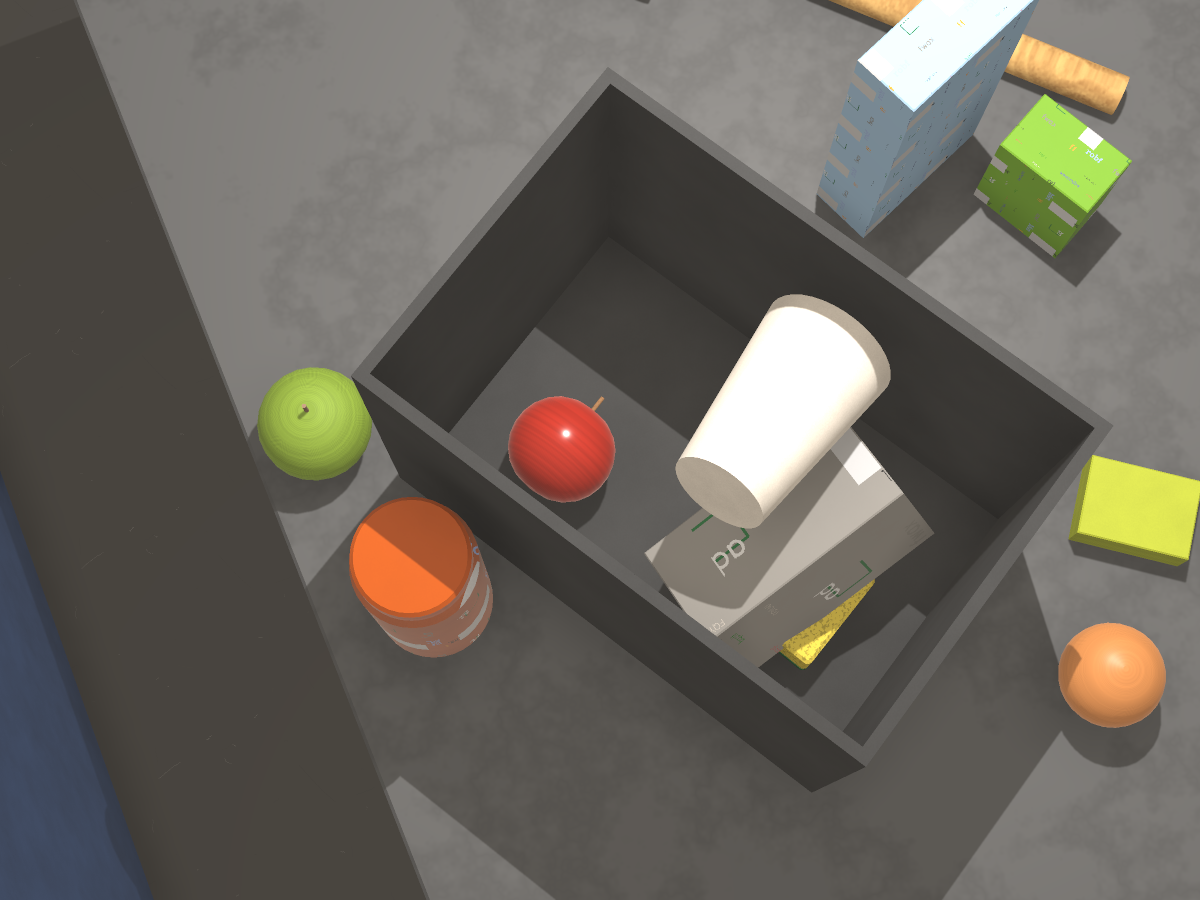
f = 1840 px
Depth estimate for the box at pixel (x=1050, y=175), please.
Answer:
Approximately 104.4 centimetres.
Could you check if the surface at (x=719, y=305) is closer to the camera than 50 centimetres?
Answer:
Nope.
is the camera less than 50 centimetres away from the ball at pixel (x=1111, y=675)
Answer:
Nope.
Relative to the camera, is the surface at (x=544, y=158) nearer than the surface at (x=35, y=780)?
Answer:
Yep.
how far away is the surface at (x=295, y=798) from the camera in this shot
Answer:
Approximately 163.2 centimetres.
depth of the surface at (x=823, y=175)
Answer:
Approximately 109.3 centimetres.
